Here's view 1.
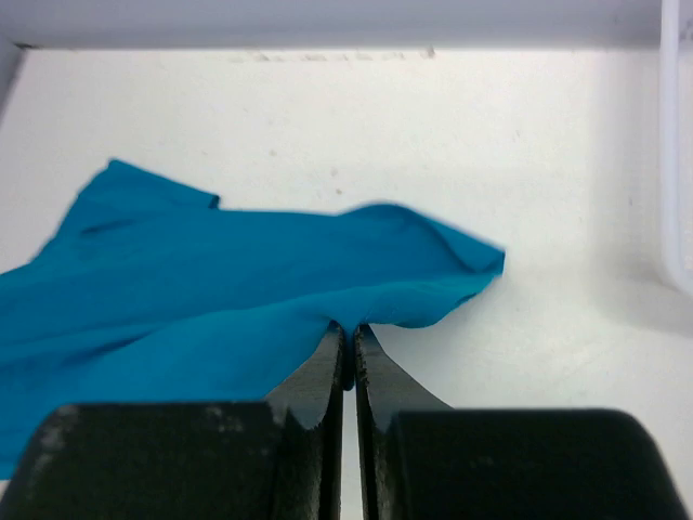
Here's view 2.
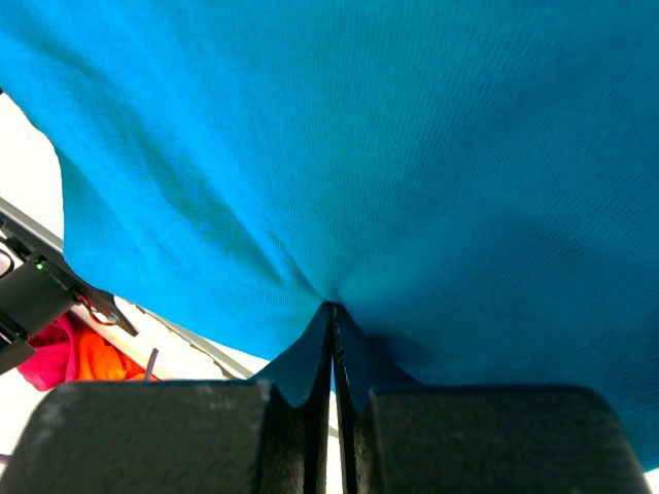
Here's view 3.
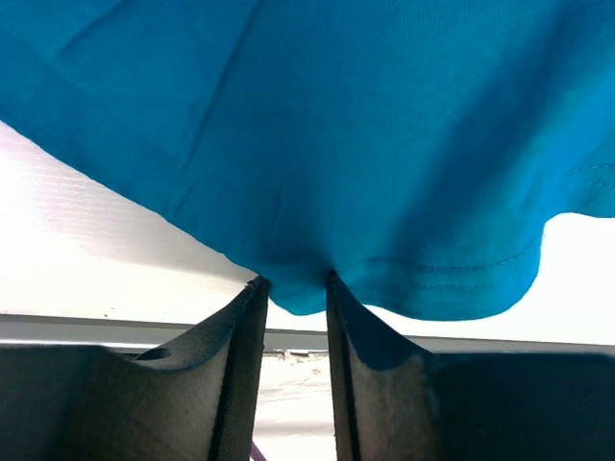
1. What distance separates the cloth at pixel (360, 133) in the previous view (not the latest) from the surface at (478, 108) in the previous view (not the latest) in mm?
~26mm
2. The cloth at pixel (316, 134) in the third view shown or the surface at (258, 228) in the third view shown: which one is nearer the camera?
The cloth at pixel (316, 134) in the third view shown
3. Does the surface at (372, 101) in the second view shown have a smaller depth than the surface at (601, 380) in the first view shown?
Yes
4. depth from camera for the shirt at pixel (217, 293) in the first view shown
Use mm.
~474mm
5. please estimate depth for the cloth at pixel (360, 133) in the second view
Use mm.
~86mm
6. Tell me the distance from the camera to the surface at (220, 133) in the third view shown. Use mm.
~84mm
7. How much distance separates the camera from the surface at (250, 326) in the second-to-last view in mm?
~176mm
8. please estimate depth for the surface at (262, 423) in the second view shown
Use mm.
~32mm
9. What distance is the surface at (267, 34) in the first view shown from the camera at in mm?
~594mm
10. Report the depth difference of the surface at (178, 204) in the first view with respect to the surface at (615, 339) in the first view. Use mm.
~127mm
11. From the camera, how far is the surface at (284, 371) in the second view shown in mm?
~86mm
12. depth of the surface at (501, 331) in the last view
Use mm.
~197mm
